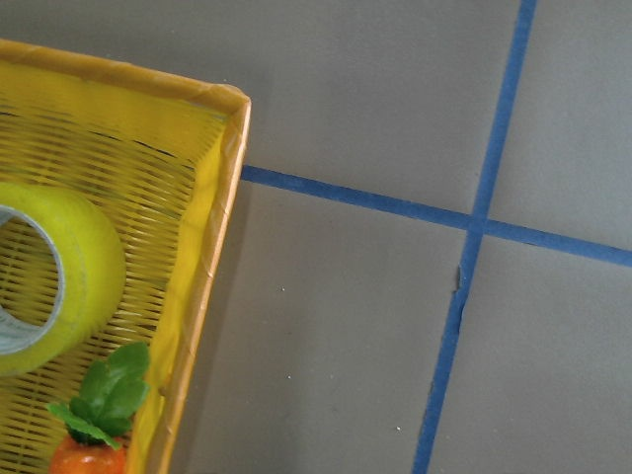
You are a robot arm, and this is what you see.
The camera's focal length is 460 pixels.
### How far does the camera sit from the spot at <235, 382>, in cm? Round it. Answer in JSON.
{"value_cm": 30}

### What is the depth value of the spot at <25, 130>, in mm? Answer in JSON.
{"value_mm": 294}

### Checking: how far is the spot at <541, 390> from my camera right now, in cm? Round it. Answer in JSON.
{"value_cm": 29}

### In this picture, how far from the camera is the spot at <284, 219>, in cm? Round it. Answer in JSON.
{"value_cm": 30}

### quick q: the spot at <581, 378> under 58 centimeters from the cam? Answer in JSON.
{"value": true}

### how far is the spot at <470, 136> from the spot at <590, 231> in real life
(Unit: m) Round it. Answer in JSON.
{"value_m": 0.10}

